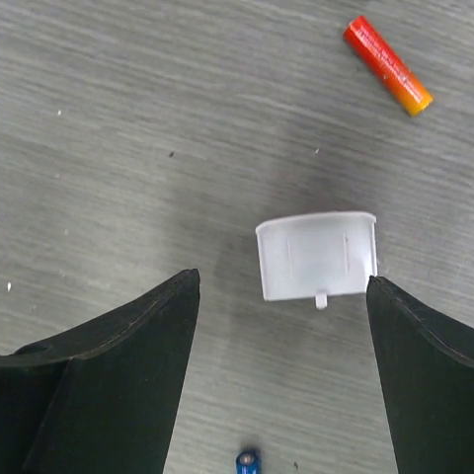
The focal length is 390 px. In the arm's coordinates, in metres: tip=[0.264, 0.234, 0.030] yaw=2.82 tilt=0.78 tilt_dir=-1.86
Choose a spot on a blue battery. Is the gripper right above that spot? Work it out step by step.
Blue battery: pixel (251, 459)
Where the gripper would land: (283, 275)
Error right in the picture: about -0.015 m
Error up in the picture: about -0.083 m
Picture right, in the arm's axes = (cos(yaw), sin(yaw)) = (cos(2.82), sin(2.82)) = (-0.949, 0.316)
Picture up, in the arm's axes = (-sin(yaw), cos(yaw)) = (-0.316, -0.949)
Move = error right * picture right + error up * picture up = -0.015 * (-0.949, 0.316) + (-0.083) * (-0.316, -0.949) = (0.040, 0.074) m
New position = tip + move = (0.264, 0.234) + (0.040, 0.074) = (0.304, 0.308) m
Length of the move = sqrt(0.040^2 + 0.074^2) = 0.084 m
Lined up (within 0.02 m)? 0.084 >= 0.02, so no
